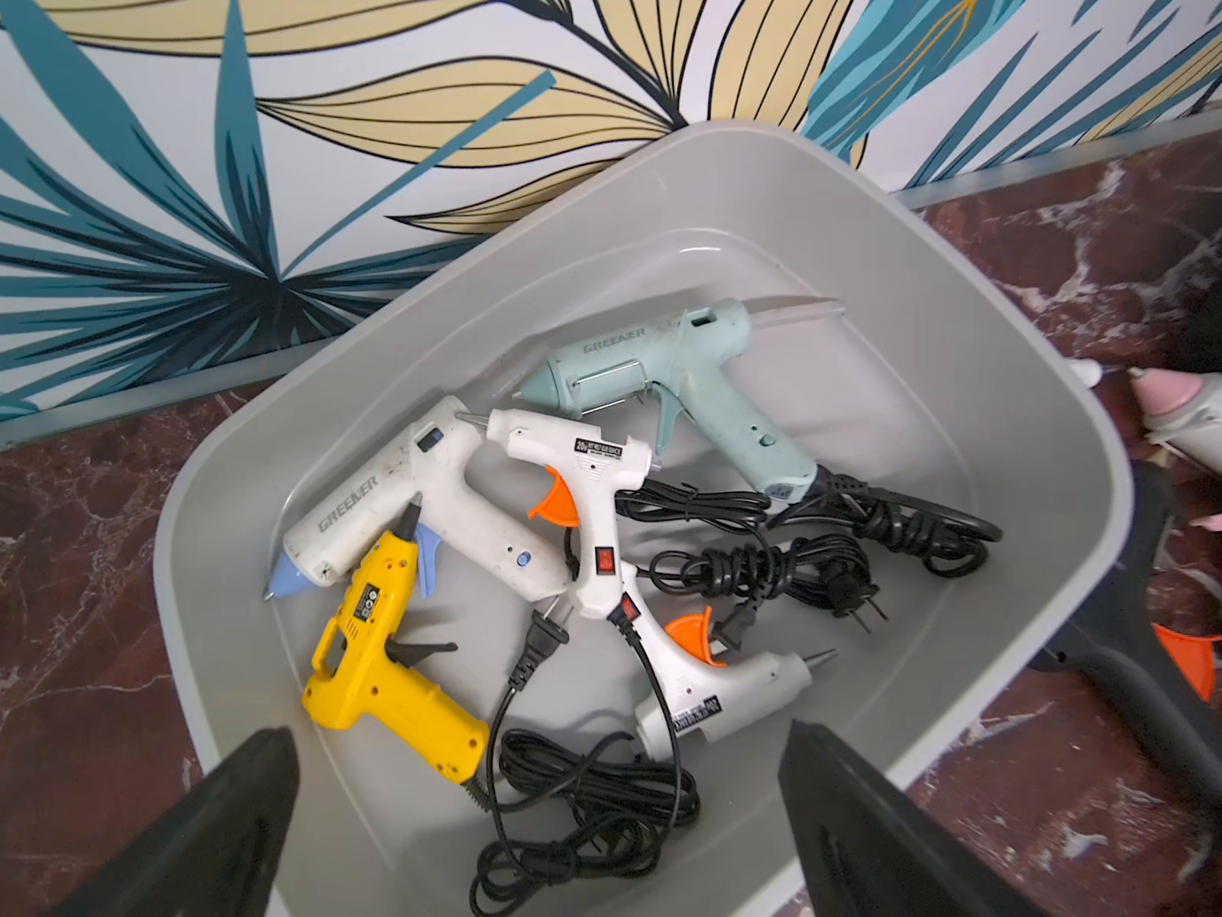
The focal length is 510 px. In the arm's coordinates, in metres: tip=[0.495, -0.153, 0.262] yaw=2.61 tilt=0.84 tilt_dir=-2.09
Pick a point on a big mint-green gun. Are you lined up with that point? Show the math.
Big mint-green gun: at (680, 372)
Where the gripper would land if lowered vertically: (543, 690)
Gap right in the image: about 0.090 m
Gap up in the image: about 0.179 m
Image right, in the arm's axes = (cos(yaw), sin(yaw)) = (cos(2.61), sin(2.61)) = (-0.862, 0.507)
Image up, in the arm's axes = (-sin(yaw), cos(yaw)) = (-0.507, -0.862)
Move = gap right * image right + gap up * image up = 0.090 * (-0.862, 0.507) + 0.179 * (-0.507, -0.862) = (-0.168, -0.109) m
New position = tip + move = (0.495, -0.153) + (-0.168, -0.109) = (0.327, -0.262) m
Length of the move = sqrt((-0.168)^2 + (-0.109)^2) = 0.200 m
Lined up (within 0.02 m)? 0.200 >= 0.02, so no
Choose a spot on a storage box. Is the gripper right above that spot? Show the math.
Storage box: at (958, 318)
Where the gripper would land if lowered vertically: (543, 690)
Gap right in the image: about 0.248 m
Gap up in the image: about 0.193 m
Image right, in the arm's axes = (cos(yaw), sin(yaw)) = (cos(2.61), sin(2.61)) = (-0.862, 0.507)
Image up, in the arm's axes = (-sin(yaw), cos(yaw)) = (-0.507, -0.862)
Move = gap right * image right + gap up * image up = 0.248 * (-0.862, 0.507) + 0.193 * (-0.507, -0.862) = (-0.312, -0.041) m
New position = tip + move = (0.495, -0.153) + (-0.312, -0.041) = (0.183, -0.194) m
Length of the move = sqrt((-0.312)^2 + (-0.041)^2) = 0.315 m
Lined up (within 0.02 m)? 0.315 >= 0.02, so no
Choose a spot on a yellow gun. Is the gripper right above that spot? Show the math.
Yellow gun: at (378, 660)
Where the gripper would land if lowered vertically: (543, 690)
Gap right in the image: about -0.095 m
Gap up in the image: about 0.016 m
Image right, in the arm's axes = (cos(yaw), sin(yaw)) = (cos(2.61), sin(2.61)) = (-0.862, 0.507)
Image up, in the arm's axes = (-sin(yaw), cos(yaw)) = (-0.507, -0.862)
Move = gap right * image right + gap up * image up = -0.095 * (-0.862, 0.507) + 0.016 * (-0.507, -0.862) = (0.074, -0.062) m
New position = tip + move = (0.495, -0.153) + (0.074, -0.062) = (0.569, -0.215) m
Length of the move = sqrt(0.074^2 + (-0.062)^2) = 0.097 m
Lined up (within 0.02 m)? 0.097 >= 0.02, so no
